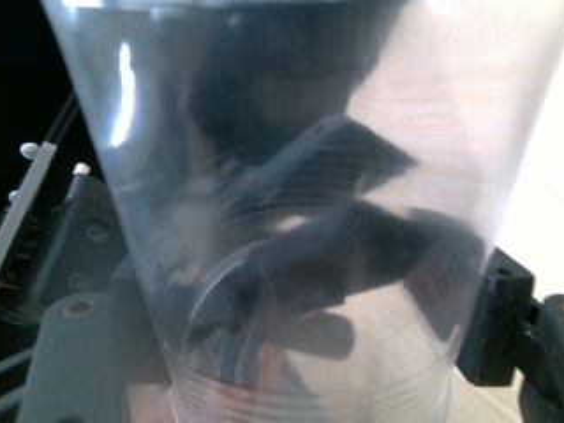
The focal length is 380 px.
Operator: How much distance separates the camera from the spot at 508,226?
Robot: 0.224 m
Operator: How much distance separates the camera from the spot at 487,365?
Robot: 0.076 m
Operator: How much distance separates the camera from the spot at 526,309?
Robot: 0.074 m
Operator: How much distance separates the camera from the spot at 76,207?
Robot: 0.147 m
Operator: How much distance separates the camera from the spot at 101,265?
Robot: 0.149 m
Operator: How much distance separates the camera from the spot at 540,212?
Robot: 0.213 m
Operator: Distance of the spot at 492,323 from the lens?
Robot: 0.074 m
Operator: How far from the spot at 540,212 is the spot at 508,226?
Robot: 0.018 m
